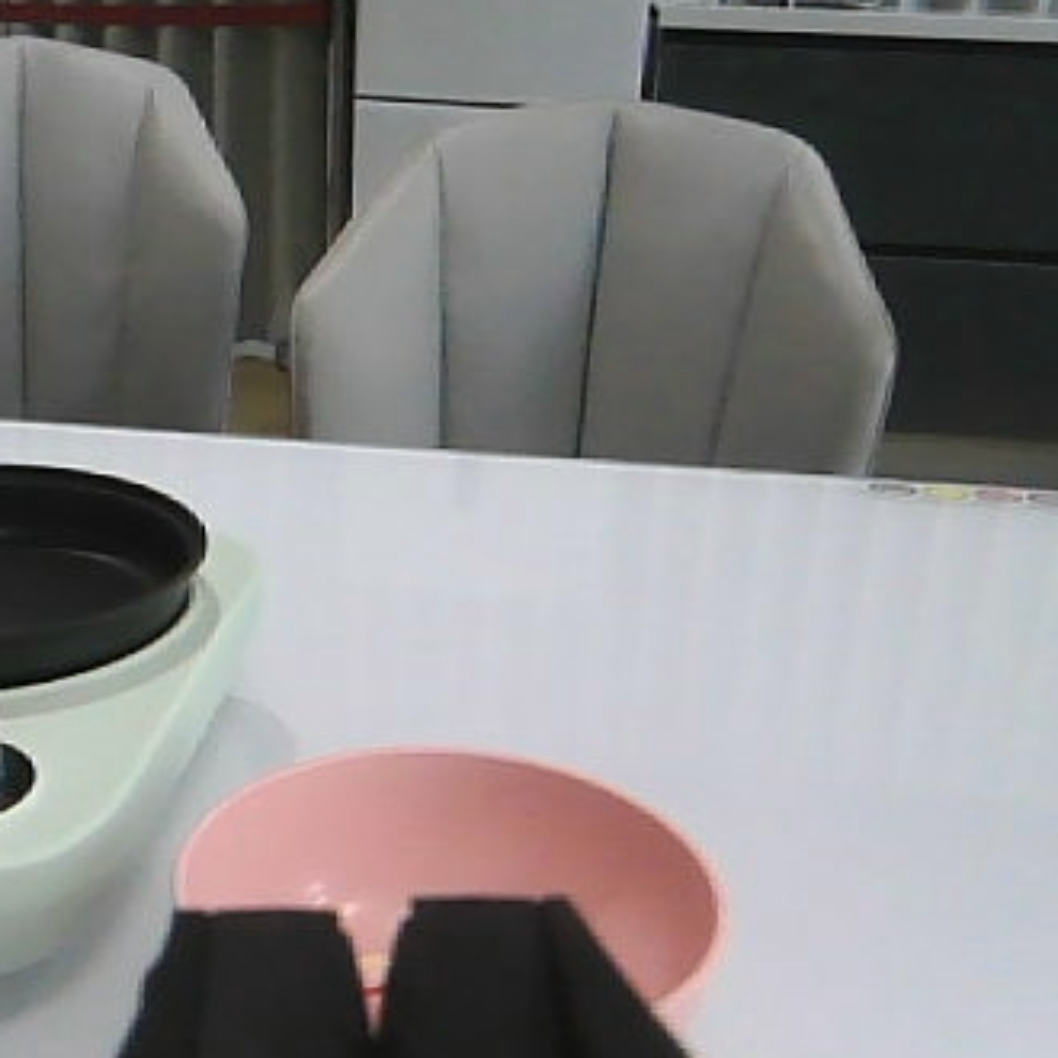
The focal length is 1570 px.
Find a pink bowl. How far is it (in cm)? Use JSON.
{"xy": [357, 835], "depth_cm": 42.9}
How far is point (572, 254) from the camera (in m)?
1.339
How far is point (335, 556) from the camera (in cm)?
75.2
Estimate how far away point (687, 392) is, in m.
1.304
